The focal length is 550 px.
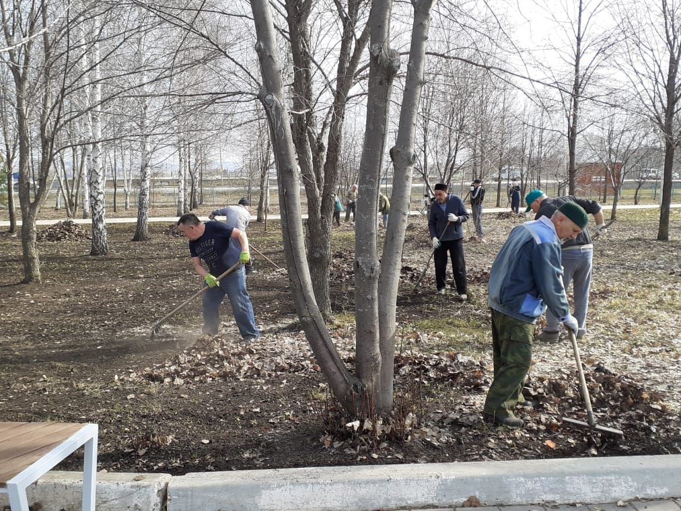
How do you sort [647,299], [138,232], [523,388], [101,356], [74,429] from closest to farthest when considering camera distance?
1. [74,429]
2. [523,388]
3. [101,356]
4. [647,299]
5. [138,232]

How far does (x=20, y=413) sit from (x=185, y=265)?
27.0 ft

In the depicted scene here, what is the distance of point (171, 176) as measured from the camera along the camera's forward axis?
50.5 metres

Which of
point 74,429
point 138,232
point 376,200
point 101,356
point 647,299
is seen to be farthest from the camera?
point 138,232

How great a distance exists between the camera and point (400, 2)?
583cm

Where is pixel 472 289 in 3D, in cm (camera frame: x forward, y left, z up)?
(902, -214, -55)

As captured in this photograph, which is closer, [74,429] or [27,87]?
[74,429]

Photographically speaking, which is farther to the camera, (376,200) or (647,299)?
(647,299)

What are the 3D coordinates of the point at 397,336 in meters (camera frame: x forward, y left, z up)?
(6.27, -0.64, -0.91)

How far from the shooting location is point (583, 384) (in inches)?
145

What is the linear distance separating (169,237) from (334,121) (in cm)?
1319

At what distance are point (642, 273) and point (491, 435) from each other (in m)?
7.95

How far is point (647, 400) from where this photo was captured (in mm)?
4159

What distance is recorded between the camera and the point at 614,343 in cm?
601

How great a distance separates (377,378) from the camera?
365cm

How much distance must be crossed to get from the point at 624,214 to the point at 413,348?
22.8 meters

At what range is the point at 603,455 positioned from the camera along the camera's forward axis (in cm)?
343

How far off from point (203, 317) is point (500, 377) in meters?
4.09

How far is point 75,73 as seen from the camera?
478 inches

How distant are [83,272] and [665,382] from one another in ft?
35.6

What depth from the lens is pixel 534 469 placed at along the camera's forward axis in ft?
10.0

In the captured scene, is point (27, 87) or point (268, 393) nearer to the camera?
point (268, 393)

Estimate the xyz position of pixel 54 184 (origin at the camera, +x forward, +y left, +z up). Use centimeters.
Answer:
(5230, 2696, 665)
